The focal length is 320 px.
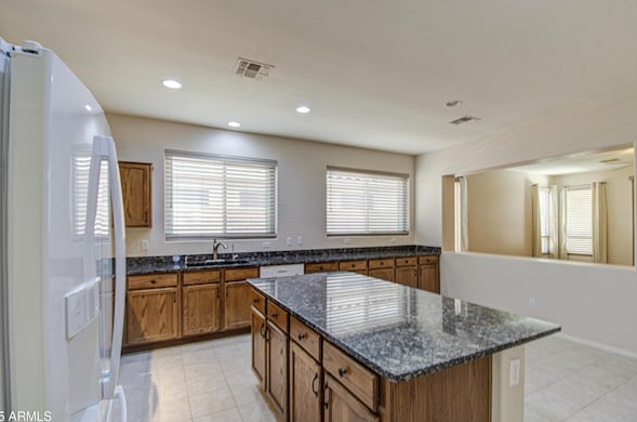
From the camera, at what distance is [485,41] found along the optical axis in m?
2.23

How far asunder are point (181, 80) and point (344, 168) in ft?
10.2

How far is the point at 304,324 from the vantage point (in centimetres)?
179

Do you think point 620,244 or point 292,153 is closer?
point 292,153

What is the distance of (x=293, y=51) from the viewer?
240cm

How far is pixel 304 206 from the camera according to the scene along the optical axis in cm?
502

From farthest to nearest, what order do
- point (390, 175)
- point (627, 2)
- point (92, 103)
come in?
point (390, 175)
point (627, 2)
point (92, 103)

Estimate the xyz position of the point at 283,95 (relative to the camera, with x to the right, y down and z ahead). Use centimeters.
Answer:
(-35, -117, 324)

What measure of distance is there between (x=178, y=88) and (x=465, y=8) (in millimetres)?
2515

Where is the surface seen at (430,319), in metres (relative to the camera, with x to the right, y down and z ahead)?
(0.61, 0.58, 1.72)

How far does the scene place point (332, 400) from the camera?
5.11ft

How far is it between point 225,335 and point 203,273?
2.88 feet

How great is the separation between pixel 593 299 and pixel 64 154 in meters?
4.82

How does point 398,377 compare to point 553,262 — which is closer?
point 398,377

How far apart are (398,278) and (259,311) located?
3147 mm

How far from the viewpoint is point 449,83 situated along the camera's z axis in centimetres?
292

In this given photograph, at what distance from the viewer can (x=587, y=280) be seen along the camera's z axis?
144 inches

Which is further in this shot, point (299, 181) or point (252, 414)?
point (299, 181)

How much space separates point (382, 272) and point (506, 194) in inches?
149

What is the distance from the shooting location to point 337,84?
118 inches

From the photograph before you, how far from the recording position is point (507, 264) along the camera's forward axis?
14.9 ft

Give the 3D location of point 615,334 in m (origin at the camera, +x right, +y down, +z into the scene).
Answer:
(3.19, 1.33, 3.40)

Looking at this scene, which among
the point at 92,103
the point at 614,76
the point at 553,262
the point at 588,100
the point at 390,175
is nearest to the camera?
the point at 92,103
